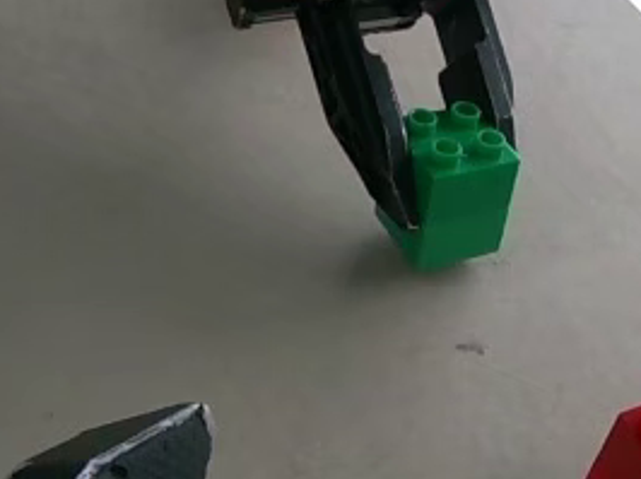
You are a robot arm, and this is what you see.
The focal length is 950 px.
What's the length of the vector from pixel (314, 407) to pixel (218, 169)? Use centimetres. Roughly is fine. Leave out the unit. 10
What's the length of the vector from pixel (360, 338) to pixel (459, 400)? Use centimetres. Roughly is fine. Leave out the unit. 3
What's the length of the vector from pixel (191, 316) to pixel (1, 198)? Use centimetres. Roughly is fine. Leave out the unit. 8
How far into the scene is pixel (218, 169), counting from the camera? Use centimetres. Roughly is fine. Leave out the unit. 33
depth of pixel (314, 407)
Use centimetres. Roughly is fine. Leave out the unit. 26
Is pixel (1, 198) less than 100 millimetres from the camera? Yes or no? No.
